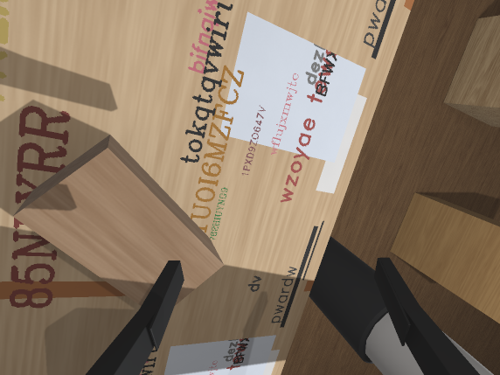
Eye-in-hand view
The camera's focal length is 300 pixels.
[request] whats the distance to the block from the gripper fingers
[reply] 8.8 cm
[request] The gripper tips — how far from the point at (165, 3)?
[reply] 15.1 cm
[request] What lateral offset separates the point at (7, 234) from the gripper's fingertips?
[reply] left by 15.0 cm
[request] Verify: TCP axis passes within 2.7 cm of the point at (292, 87). Return a boolean.
[reply] false
[request] Work out how far the point at (292, 87) is from the camera's viewpoint.
[reply] 20.9 cm
